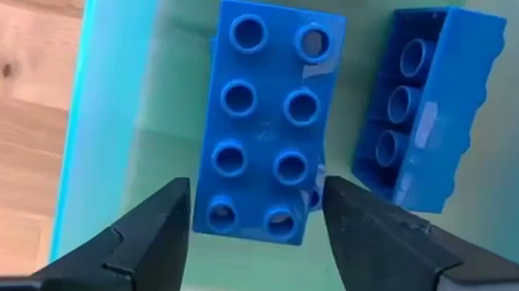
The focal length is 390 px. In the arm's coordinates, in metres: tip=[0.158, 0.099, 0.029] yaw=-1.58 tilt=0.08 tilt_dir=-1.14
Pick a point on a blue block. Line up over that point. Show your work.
Blue block: pixel (261, 110)
Going straight down, the gripper lands at: (267, 199)
Offset right in the picture ≈ -0.003 m
Offset up in the picture ≈ 0.027 m
Picture right, in the arm's axes = (cos(yaw), sin(yaw)) = (cos(-1.58), sin(-1.58)) = (-0.009, -1.000)
Picture up, in the arm's axes = (-sin(yaw), cos(yaw)) = (1.000, -0.009)
Move = offset right · picture right + offset up · picture up = -0.003 · (-0.009, -1.000) + 0.027 · (1.000, -0.009) = (0.027, 0.003) m
New position = tip + move = (0.158, 0.099) + (0.027, 0.003) = (0.185, 0.102) m
Length of the move = √(0.027² + 0.003²) = 0.027 m
Lined up to begin with (within 0.02 m)? 0.027 ≥ 0.02, so no
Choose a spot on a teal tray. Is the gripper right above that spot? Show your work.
Teal tray: pixel (120, 99)
Going straight down, the gripper lands at: (267, 199)
Offset right in the picture ≈ -0.046 m
Offset up in the picture ≈ 0.020 m
Picture right, in the arm's axes = (cos(yaw), sin(yaw)) = (cos(-1.58), sin(-1.58)) = (-0.009, -1.000)
Picture up, in the arm's axes = (-sin(yaw), cos(yaw)) = (1.000, -0.009)
Move = offset right · picture right + offset up · picture up = -0.046 · (-0.009, -1.000) + 0.020 · (1.000, -0.009) = (0.020, 0.046) m
New position = tip + move = (0.158, 0.099) + (0.020, 0.046) = (0.178, 0.145) m
Length of the move = √(0.020² + 0.046²) = 0.050 m
Lined up (within 0.02 m)? 0.050 ≥ 0.02, so no
